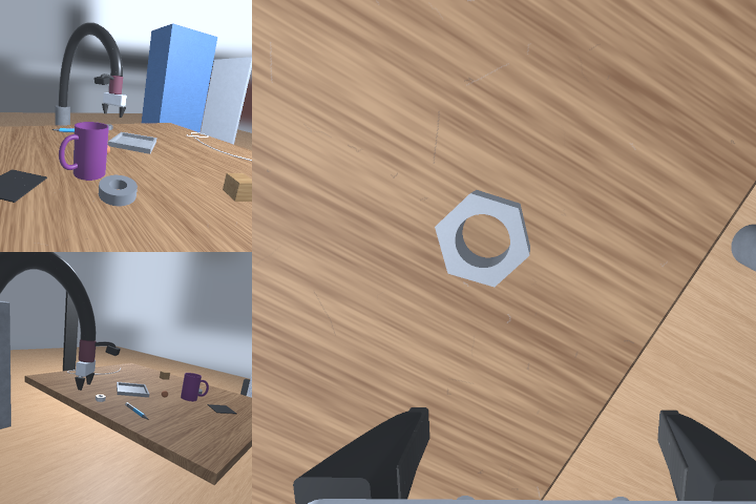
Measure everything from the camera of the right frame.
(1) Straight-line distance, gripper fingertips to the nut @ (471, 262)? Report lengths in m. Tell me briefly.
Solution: Close to 0.066 metres.
